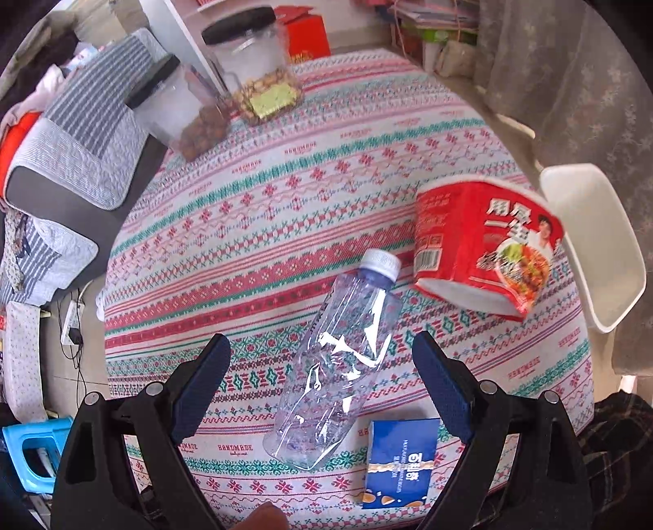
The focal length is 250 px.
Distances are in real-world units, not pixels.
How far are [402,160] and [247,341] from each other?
248mm

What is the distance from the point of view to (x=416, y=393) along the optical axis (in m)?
0.18

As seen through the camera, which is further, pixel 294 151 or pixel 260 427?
pixel 294 151

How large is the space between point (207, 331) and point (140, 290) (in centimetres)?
13.2

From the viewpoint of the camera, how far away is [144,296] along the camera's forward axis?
0.866 feet

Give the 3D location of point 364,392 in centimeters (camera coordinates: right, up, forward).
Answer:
(3.1, -9.0, 16.7)

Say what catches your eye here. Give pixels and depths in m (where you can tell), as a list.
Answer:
- grey striped sofa cushion (89,122)
- empty clear plastic bottle (338,366)
- blue stool (32,452)
- blue box (402,462): 0.147 m
- patterned tablecloth (286,211): 0.257 m
- red instant-noodle cup (486,245): 0.133 m

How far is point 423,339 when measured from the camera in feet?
0.33

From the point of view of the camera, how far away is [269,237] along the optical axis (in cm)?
25.2

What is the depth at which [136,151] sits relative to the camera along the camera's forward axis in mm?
472

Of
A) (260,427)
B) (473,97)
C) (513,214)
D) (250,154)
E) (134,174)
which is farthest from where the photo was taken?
(473,97)

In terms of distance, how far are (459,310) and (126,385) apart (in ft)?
1.31

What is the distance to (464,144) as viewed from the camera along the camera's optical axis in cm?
24.1

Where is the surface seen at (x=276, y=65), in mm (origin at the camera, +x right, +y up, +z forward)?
(-58, 260, 236)

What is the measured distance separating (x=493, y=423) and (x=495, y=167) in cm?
28.4

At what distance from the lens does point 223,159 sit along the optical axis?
0.30 m

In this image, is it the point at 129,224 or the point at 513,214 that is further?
the point at 129,224

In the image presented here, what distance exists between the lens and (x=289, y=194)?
26.3 cm
